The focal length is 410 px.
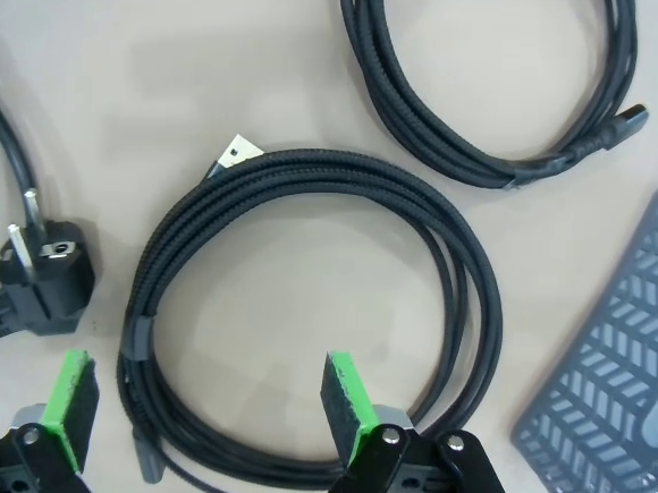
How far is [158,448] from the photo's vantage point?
6.58 inches

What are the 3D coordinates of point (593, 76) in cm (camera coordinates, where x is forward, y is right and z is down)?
(16.5, 13.3, -8.6)

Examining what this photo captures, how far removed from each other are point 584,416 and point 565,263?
0.089 metres

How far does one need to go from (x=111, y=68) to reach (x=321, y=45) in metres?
0.080

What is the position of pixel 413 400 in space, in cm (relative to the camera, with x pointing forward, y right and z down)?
(19.4, 4.2, 7.7)

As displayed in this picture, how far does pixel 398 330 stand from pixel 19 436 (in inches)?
6.00

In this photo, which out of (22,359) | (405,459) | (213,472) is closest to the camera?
(405,459)

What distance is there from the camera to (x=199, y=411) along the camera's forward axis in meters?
0.175

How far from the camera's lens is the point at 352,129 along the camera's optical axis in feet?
0.503

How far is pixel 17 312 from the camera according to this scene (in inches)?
4.66

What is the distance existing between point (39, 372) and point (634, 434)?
11.58 inches

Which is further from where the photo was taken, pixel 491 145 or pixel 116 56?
pixel 491 145

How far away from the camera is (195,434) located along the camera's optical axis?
0.564ft

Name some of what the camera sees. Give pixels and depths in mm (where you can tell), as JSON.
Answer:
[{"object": "angled plug", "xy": [43, 268], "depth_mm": 118}, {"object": "cables", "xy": [315, 169]}]

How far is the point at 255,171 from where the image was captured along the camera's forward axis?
14.0 cm

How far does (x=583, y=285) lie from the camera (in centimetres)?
19.9

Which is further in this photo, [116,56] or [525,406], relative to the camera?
[525,406]

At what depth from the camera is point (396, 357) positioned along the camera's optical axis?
0.184 metres
